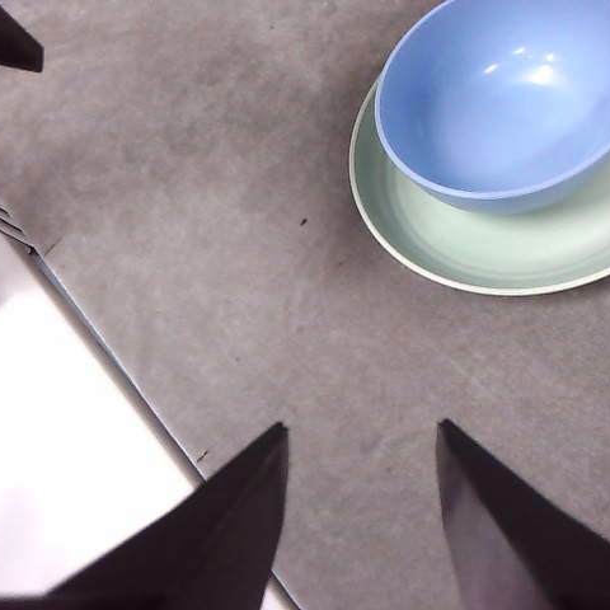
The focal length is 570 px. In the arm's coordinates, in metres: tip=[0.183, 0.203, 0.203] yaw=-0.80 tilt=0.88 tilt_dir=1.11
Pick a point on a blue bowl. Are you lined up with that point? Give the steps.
Blue bowl: pixel (506, 101)
Where the gripper would land if it went straight down: (497, 517)
Error right in the picture ≈ 0.031 m
Error up in the picture ≈ 0.234 m
Picture right, in the arm's axes = (cos(yaw), sin(yaw)) = (cos(-0.80), sin(-0.80)) = (0.697, -0.717)
Picture up, in the arm's axes = (-sin(yaw), cos(yaw)) = (0.717, 0.697)
Move = error right · picture right + error up · picture up = 0.031 · (0.697, -0.717) + 0.234 · (0.717, 0.697) = (0.189, 0.141) m
Goal = tip + move = (0.183, 0.203) + (0.189, 0.141) = (0.372, 0.344) m
Length of the move = √(0.189² + 0.141²) = 0.236 m
Lined up (within 0.02 m)? 0.236 ≥ 0.02, so no
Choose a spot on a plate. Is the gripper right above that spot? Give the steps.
Plate: pixel (562, 247)
Where the gripper would land if it went straight down: (497, 517)
Error right in the picture ≈ 0.048 m
Error up in the picture ≈ 0.130 m
Picture right, in the arm's axes = (cos(yaw), sin(yaw)) = (cos(-0.80), sin(-0.80)) = (0.697, -0.717)
Picture up, in the arm's axes = (-sin(yaw), cos(yaw)) = (0.717, 0.697)
Move = error right · picture right + error up · picture up = 0.048 · (0.697, -0.717) + 0.130 · (0.717, 0.697) = (0.127, 0.056) m
Goal = tip + move = (0.183, 0.203) + (0.127, 0.056) = (0.310, 0.259) m
Length of the move = √(0.127² + 0.056²) = 0.139 m
Lined up (within 0.02 m)? 0.139 ≥ 0.02, so no
